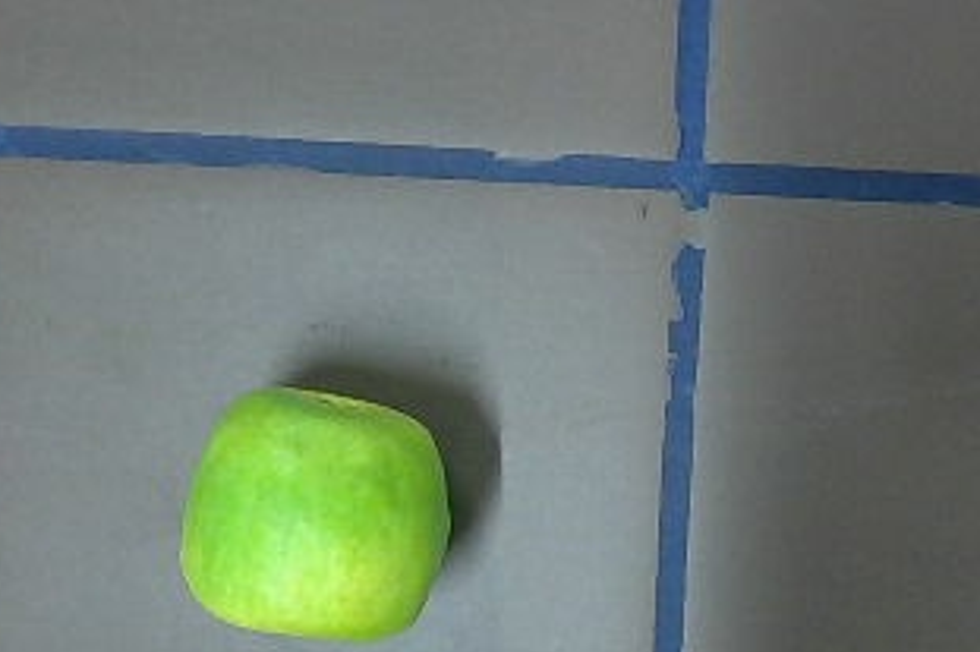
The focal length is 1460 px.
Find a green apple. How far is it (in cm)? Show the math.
Location: (316, 530)
Opposite edges: (192, 491), (446, 542)
Size in pixels = sqrt((446 - 192)^2 + (542 - 491)^2) = 259 px
Real size: about 7.6 cm
Depth = focal length * real size / size in pixels = 1460 * 7.6 / 259 = 42.8 cm
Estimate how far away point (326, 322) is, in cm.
48.2
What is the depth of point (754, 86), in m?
0.464
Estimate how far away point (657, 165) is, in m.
0.470
